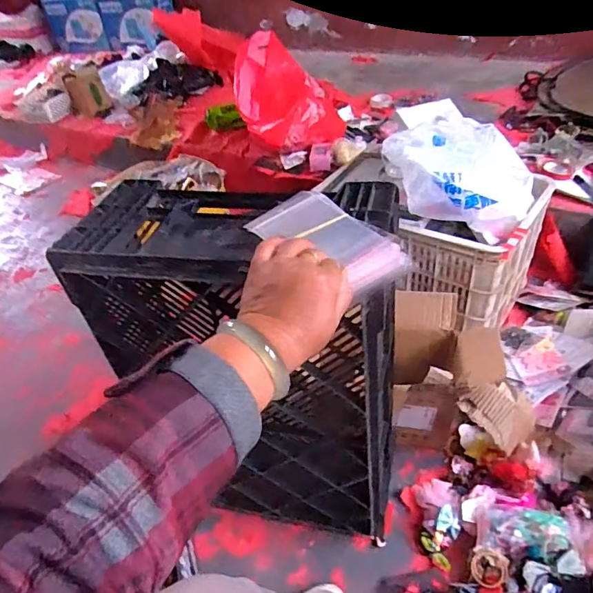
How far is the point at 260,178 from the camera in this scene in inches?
64.31

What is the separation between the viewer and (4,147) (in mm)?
2289

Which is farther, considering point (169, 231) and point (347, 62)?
point (347, 62)

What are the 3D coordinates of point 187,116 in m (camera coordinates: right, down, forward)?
(-0.470, -0.772, 2.047)

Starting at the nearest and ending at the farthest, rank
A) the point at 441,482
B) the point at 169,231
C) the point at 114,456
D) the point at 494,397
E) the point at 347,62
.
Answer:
the point at 114,456 < the point at 169,231 < the point at 494,397 < the point at 441,482 < the point at 347,62

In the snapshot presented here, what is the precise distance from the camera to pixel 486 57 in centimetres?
223.0

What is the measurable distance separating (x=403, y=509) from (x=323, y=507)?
7.34 inches

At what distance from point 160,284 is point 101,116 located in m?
1.916

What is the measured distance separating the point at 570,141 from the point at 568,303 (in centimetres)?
59.2

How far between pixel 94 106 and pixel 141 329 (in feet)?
6.239

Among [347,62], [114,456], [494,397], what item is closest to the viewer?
[114,456]

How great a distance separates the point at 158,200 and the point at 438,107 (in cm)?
82.5

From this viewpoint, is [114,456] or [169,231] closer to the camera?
[114,456]

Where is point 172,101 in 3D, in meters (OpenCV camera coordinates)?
(-0.544, -0.855, 2.092)

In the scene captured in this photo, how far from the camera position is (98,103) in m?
2.124

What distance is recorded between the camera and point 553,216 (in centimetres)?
126.0

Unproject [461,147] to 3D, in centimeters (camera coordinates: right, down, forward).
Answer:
(36.7, -33.1, 105.8)

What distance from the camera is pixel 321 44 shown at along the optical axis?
259.9cm

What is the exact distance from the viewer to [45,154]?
2.231 metres

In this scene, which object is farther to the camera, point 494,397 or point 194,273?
point 494,397

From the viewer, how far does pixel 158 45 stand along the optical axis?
2.340 metres

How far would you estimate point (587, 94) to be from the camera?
5.544 ft

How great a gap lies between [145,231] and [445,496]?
704mm
